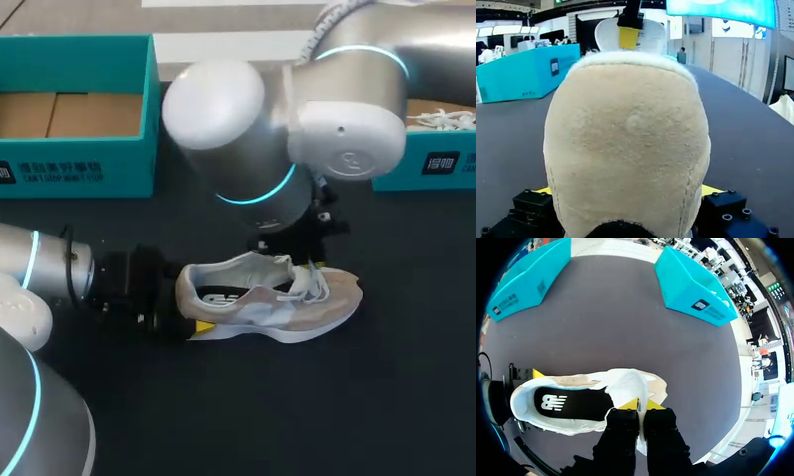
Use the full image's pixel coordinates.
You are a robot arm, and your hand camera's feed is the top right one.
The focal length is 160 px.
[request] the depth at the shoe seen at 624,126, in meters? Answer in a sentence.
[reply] Looking through the camera, the shoe seen at 624,126 is about 0.049 meters away.
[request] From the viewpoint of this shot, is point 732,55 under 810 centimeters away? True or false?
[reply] True.
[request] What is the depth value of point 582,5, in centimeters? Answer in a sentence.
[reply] The distance between the lens and point 582,5 is 457.4 centimeters.
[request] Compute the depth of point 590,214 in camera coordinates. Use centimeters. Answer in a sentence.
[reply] From where the picture was taken, point 590,214 is about 5.0 centimeters away.
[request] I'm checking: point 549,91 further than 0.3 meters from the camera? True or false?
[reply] True.
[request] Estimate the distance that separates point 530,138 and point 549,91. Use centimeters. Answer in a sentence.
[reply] The segment joining point 530,138 and point 549,91 has a length of 25.6 centimeters.
